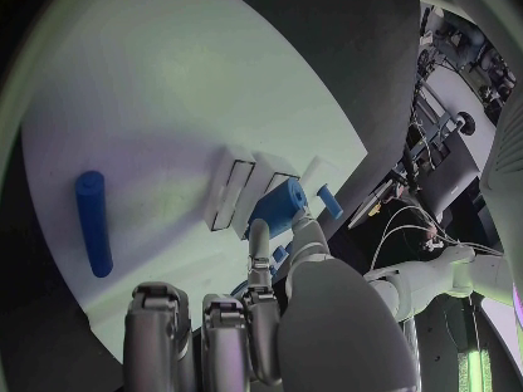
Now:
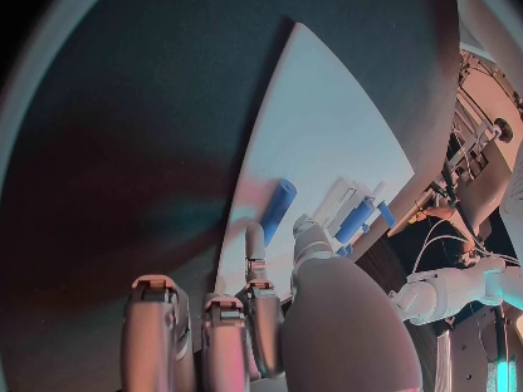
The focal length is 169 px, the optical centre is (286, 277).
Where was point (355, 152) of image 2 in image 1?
[238, 106]
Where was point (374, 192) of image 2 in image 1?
[303, 174]
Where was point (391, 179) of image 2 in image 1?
[332, 158]
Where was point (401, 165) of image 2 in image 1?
[344, 139]
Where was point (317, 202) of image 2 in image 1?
[194, 197]
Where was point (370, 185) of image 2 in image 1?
[295, 165]
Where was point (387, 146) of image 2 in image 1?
[311, 101]
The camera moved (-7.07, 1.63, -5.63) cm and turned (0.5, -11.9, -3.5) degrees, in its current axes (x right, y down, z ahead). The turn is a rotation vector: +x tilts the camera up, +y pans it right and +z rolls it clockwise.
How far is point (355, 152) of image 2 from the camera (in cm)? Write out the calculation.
In image 1: (238, 106)
Lens distortion: too large to triangulate
Depth ≈ 13.6 cm
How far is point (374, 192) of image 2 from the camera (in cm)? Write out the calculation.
In image 1: (303, 174)
Lens distortion: too large to triangulate
Depth ≈ 23.0 cm
